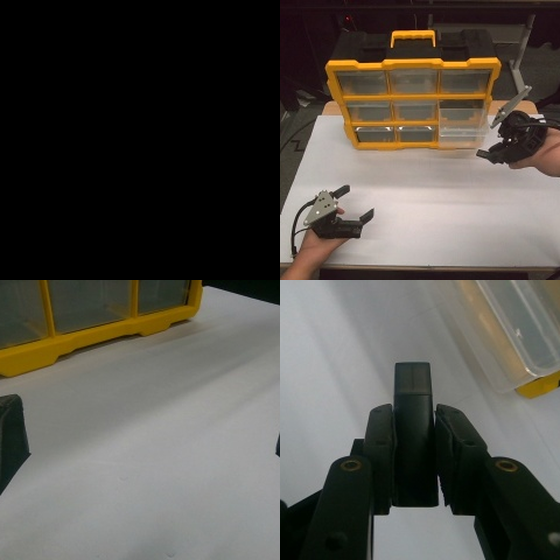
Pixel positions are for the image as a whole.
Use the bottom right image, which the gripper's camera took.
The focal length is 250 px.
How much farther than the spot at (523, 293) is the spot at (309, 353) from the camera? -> About 5.1 cm.
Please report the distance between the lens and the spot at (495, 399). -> Close to 32.0 cm.
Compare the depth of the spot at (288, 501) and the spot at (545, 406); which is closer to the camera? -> The spot at (288, 501) is closer to the camera.
